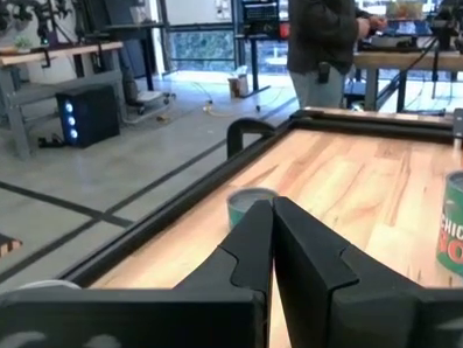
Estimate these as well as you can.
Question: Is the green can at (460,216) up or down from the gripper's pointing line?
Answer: It's down.

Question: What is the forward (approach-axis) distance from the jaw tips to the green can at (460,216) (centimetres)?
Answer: Something like 20.7 centimetres.

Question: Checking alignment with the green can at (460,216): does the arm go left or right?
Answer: Confirmed: right.

